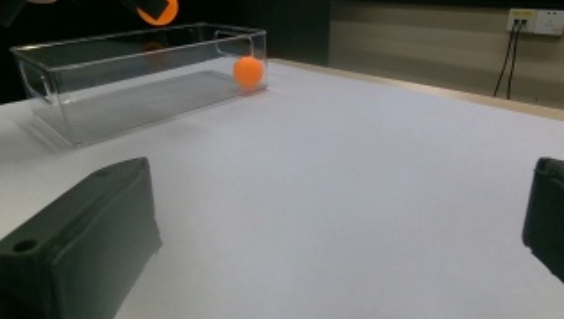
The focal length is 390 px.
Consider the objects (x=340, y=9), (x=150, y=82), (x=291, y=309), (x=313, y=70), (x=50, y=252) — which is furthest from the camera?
(x=340, y=9)

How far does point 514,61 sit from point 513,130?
48.75 inches

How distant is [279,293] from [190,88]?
0.301 metres

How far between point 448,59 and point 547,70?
1.182 ft

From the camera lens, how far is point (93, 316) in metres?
0.068

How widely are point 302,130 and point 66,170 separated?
21.3 centimetres

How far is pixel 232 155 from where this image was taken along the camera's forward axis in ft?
1.142

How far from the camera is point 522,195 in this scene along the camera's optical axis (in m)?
0.266

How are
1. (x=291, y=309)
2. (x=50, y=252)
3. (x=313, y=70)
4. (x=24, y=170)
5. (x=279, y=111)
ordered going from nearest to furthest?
(x=50, y=252) → (x=291, y=309) → (x=24, y=170) → (x=279, y=111) → (x=313, y=70)

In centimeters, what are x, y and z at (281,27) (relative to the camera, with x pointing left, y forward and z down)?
(0.2, 99.6, -34.3)

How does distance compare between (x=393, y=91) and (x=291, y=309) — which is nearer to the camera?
(x=291, y=309)

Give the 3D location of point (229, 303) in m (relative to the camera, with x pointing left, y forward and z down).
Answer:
(0.026, 0.196, 0.072)

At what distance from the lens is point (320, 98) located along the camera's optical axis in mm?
479

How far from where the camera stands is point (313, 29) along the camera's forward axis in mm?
1037

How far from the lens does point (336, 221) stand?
9.89 inches

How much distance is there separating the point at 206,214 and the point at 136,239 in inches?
7.35

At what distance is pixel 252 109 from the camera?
455 millimetres

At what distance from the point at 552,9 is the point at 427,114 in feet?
3.813

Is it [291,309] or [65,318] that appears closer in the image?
[65,318]

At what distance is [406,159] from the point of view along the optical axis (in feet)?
1.059

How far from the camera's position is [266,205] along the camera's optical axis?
273 millimetres

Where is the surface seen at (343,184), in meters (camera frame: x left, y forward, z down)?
(-0.047, 0.293, 0.019)
